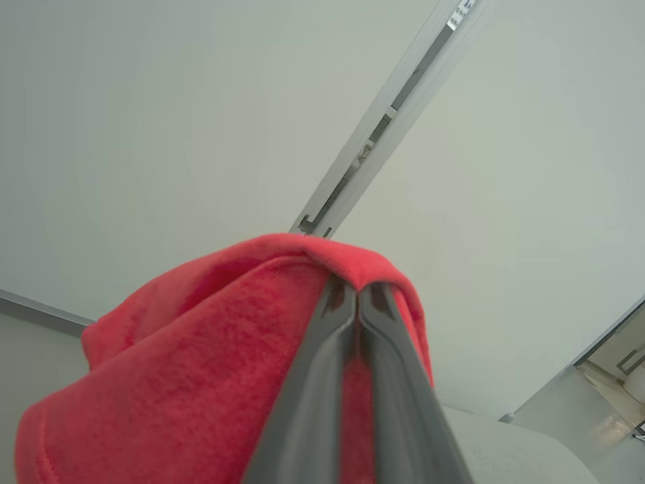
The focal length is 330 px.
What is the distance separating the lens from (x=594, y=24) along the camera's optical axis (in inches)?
22.31

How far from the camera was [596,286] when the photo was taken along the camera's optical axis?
895 mm

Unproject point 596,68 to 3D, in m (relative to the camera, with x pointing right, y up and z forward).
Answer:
(0.550, 0.350, 0.605)

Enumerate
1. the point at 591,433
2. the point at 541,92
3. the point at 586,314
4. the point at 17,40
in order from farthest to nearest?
1. the point at 591,433
2. the point at 586,314
3. the point at 541,92
4. the point at 17,40

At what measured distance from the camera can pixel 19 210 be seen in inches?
23.40

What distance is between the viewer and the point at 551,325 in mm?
945

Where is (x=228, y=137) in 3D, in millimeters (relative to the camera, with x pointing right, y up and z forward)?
(-163, 183, 587)

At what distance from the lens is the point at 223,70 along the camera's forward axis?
0.536 m

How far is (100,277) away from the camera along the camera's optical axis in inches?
26.64

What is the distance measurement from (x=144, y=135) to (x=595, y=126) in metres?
0.900

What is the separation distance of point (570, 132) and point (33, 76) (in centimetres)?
98.2

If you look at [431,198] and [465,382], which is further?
[465,382]

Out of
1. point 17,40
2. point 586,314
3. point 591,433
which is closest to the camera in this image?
point 17,40

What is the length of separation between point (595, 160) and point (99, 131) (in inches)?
39.51

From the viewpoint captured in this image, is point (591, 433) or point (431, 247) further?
point (591, 433)

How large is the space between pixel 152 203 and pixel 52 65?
249mm

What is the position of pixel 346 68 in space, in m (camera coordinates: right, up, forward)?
(0.042, 0.296, 0.559)

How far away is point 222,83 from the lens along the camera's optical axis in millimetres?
546

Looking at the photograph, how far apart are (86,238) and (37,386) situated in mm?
270

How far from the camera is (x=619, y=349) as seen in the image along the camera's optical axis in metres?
3.658

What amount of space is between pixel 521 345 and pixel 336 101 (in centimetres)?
90.2

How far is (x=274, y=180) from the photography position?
2.083 feet

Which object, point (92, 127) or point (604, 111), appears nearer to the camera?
point (92, 127)
